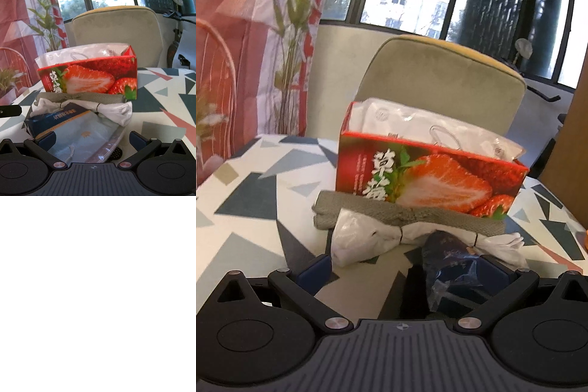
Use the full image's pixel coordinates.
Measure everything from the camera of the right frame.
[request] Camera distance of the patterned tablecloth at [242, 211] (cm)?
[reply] The depth is 29.5 cm.
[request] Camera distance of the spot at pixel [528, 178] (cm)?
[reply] The depth is 70.4 cm.
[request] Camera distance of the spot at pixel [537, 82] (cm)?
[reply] The depth is 135.0 cm.
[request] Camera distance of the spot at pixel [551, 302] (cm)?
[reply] The depth is 5.7 cm.
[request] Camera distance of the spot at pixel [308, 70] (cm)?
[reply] The depth is 77.9 cm.
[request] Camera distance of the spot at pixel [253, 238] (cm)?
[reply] The depth is 26.1 cm.
